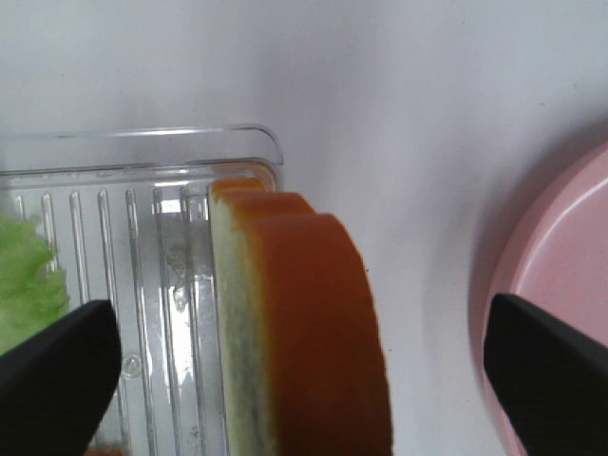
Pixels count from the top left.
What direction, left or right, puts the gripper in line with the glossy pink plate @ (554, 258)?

I'm going with right.

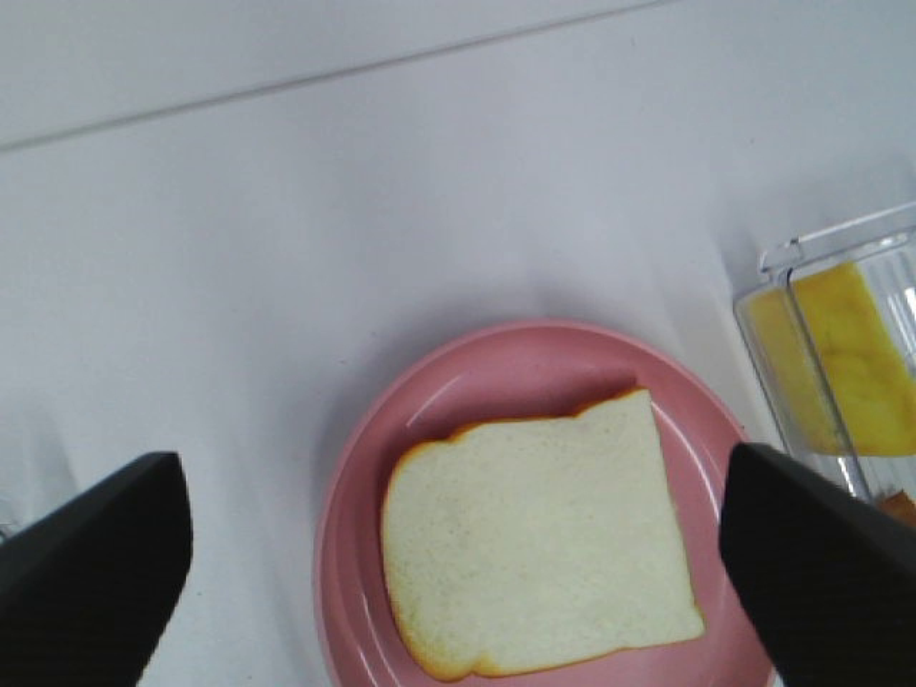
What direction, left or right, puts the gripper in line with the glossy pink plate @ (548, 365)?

I'm going with right.

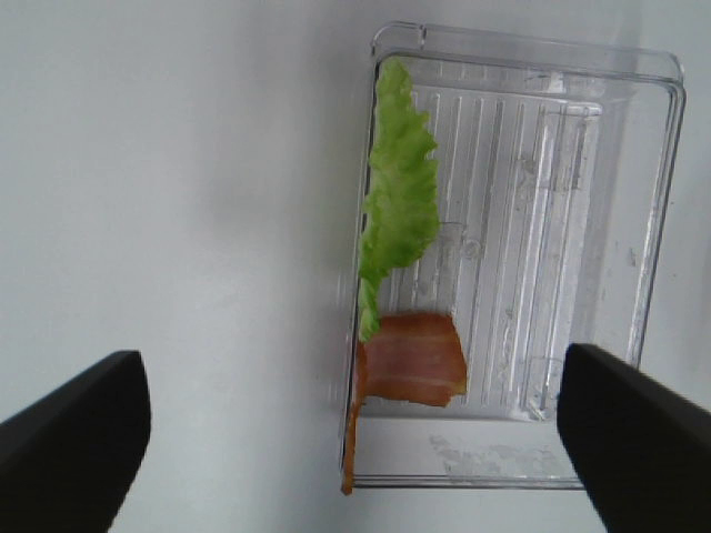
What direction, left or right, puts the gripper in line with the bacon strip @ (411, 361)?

I'm going with right.

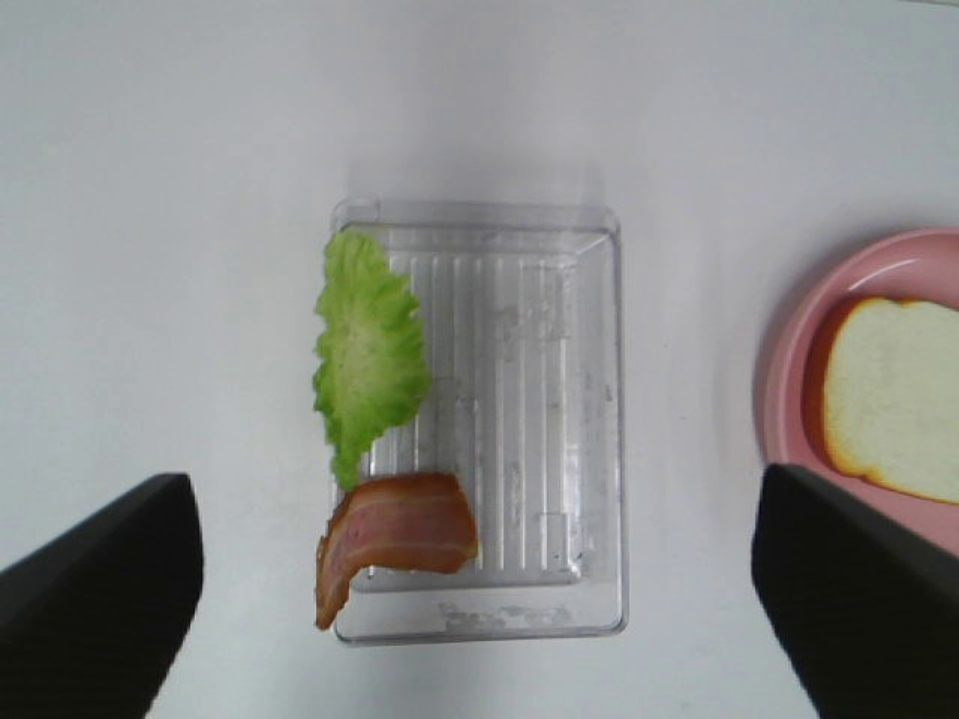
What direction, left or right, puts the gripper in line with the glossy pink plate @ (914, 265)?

I'm going with right.

